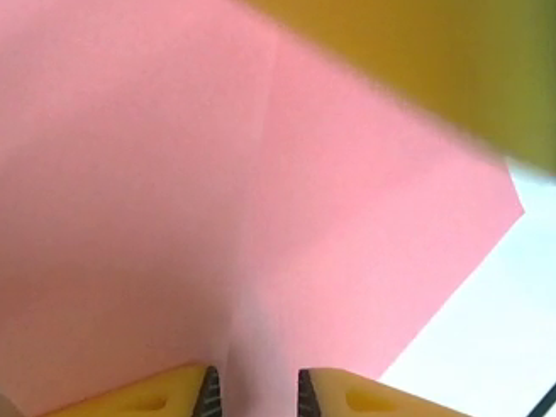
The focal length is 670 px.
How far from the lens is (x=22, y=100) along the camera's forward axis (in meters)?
0.080

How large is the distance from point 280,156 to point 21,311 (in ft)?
0.143

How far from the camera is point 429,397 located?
0.127 m

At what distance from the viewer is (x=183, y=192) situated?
9.4 cm

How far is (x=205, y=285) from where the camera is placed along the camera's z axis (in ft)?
0.318

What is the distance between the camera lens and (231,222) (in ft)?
0.324

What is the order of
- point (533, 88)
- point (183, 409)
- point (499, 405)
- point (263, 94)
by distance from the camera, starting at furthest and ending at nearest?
point (499, 405), point (263, 94), point (183, 409), point (533, 88)

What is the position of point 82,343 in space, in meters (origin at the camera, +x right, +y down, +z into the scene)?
(-0.025, 0.017, 0.086)

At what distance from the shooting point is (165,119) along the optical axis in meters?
0.091

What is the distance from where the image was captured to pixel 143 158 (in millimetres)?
90

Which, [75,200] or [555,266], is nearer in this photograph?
[75,200]

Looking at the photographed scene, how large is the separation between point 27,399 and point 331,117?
0.200ft

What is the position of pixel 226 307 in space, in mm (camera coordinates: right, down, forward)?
(-8, 14, 99)

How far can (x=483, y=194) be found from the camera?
13.4 centimetres

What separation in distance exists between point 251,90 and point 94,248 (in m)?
0.033

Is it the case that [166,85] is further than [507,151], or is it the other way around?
[166,85]

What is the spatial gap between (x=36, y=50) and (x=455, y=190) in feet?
0.267

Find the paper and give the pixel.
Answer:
(133, 166)
